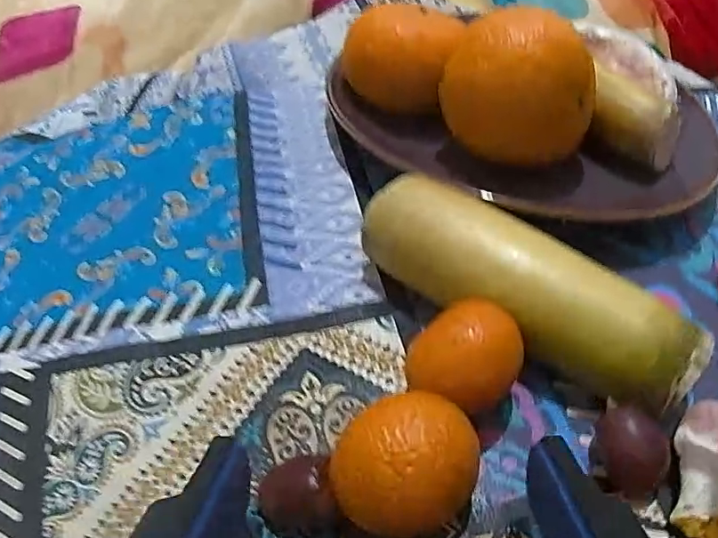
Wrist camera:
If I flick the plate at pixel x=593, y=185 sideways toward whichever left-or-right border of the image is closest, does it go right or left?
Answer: Right.
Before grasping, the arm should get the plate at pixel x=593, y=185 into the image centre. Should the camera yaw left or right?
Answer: Right.
